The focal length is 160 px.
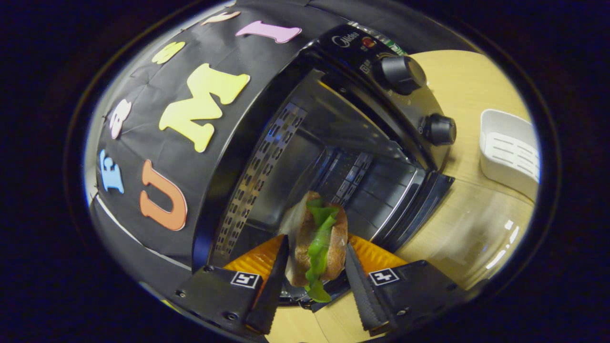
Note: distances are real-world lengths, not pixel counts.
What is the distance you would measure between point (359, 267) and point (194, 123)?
2.124 feet

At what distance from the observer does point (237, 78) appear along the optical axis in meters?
0.419

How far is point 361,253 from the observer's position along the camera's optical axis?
97 mm

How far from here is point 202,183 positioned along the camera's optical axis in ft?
1.612

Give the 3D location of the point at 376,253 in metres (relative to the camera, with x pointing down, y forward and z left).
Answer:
(0.067, 0.093, -0.052)

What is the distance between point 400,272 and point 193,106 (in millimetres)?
701

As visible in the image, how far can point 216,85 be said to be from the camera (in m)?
0.407

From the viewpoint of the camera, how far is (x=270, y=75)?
1.441 feet

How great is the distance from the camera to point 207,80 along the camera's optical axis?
39.0 cm

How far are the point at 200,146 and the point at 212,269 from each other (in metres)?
0.553

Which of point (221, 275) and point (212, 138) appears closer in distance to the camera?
point (221, 275)

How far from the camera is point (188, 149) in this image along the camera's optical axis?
0.448 metres

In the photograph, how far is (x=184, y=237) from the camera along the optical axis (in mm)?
526

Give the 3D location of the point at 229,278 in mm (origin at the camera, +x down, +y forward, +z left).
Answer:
(64, 57, 42)

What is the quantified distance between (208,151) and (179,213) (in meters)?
0.368

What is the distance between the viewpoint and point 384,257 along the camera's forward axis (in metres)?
0.084

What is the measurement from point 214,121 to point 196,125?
0.260 ft

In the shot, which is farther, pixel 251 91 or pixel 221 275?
pixel 251 91

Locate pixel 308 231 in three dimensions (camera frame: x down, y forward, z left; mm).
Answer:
(49, 111, -1)

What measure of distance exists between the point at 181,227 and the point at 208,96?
670 millimetres
